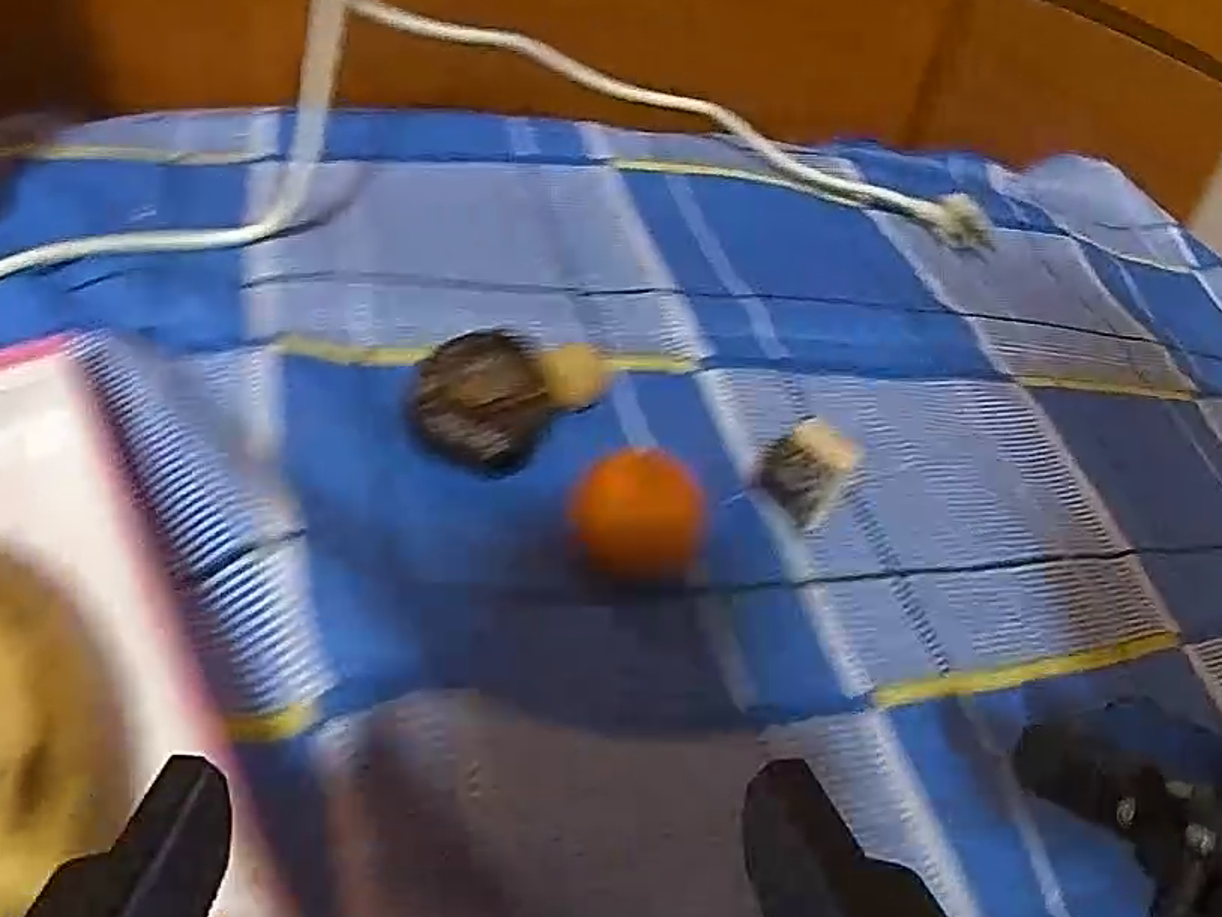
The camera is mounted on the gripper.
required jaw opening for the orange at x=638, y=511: 1.5 inches.
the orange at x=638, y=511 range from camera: 10.1 inches.
